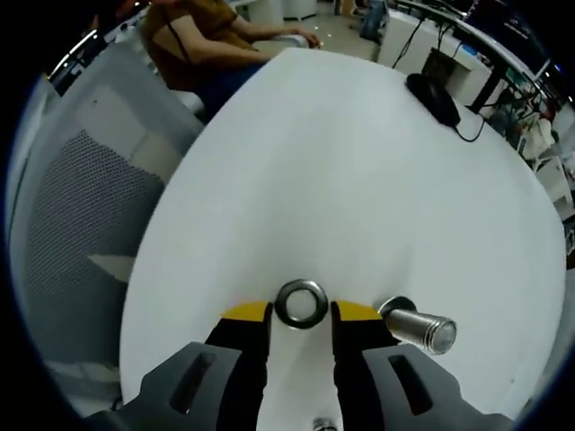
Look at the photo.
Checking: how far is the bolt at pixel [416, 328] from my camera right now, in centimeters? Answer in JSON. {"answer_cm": 6.9}
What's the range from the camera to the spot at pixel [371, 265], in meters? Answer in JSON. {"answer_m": 0.131}
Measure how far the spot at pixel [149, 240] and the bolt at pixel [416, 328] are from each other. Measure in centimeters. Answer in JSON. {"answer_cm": 21.5}
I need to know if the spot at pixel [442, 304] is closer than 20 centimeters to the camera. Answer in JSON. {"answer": true}
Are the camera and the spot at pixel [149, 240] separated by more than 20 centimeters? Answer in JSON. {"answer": false}
